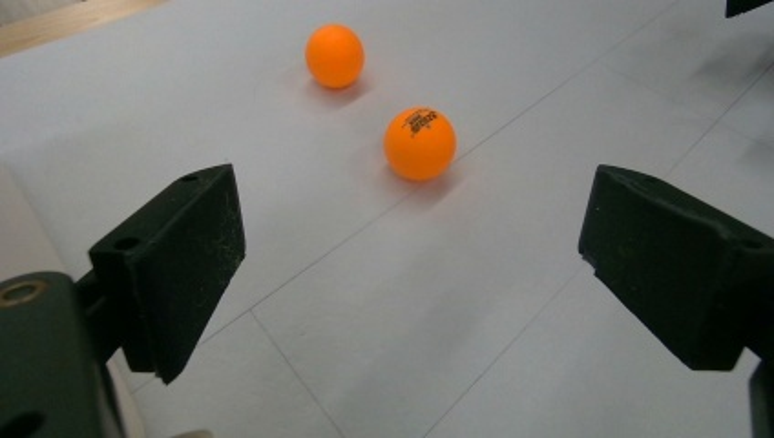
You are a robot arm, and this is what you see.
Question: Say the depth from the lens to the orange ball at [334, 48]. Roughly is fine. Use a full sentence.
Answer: The camera is separated from the orange ball at [334, 48] by 25 cm.

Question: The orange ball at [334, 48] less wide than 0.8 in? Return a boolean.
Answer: false

